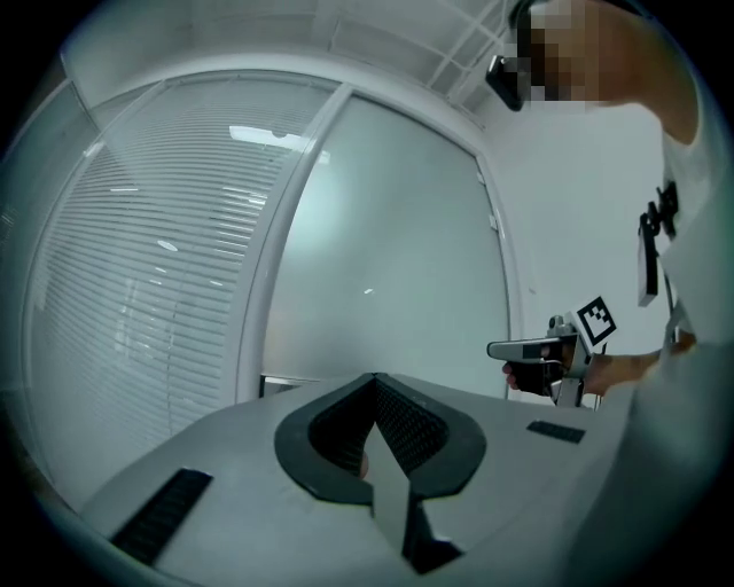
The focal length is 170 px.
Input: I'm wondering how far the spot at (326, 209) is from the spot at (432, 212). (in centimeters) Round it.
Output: 38
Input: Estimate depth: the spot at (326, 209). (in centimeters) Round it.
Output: 43
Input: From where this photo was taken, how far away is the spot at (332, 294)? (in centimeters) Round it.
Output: 40
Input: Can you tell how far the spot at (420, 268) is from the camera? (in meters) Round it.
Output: 0.50
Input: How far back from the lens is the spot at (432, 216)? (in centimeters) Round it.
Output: 56
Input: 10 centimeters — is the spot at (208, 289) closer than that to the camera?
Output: no
